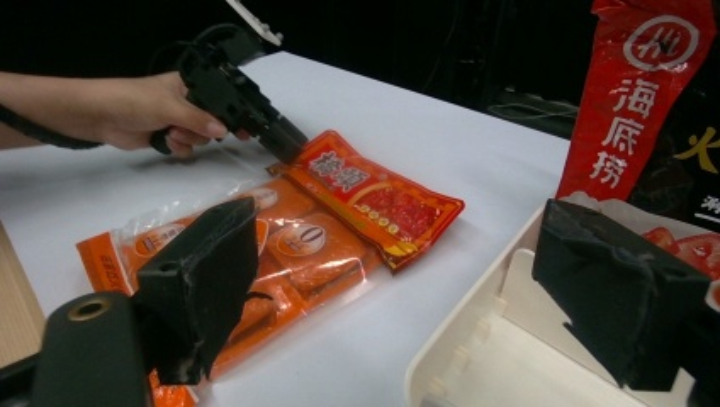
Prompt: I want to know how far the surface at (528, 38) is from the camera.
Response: Around 1946 mm.

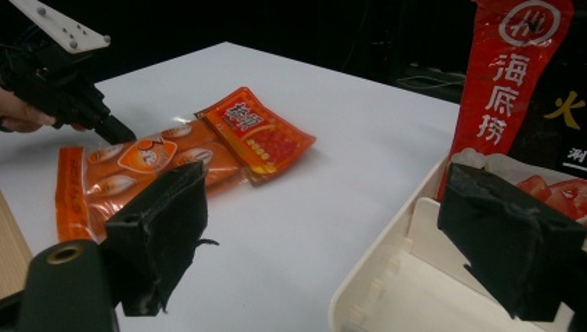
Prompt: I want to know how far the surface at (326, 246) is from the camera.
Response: Around 253 mm.

